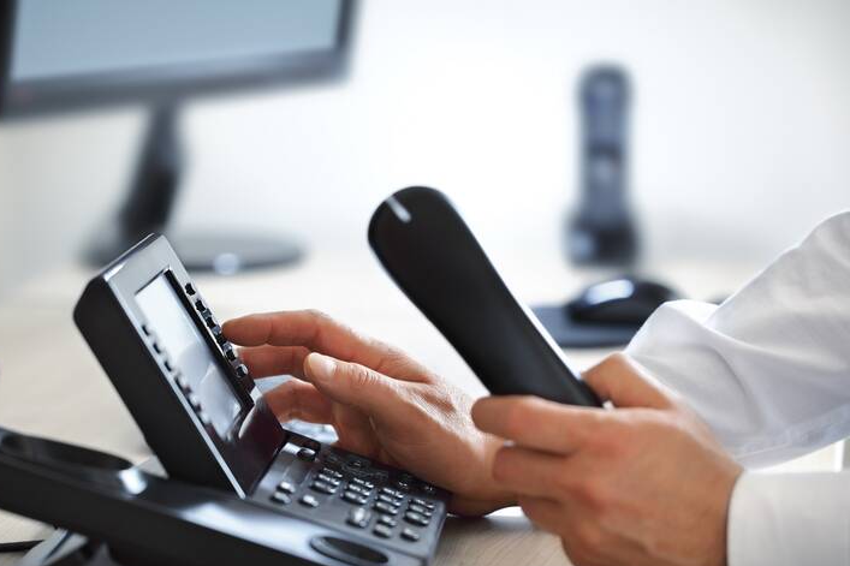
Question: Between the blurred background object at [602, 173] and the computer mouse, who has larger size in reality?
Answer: blurred background object

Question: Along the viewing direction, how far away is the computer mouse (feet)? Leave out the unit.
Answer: 5.3

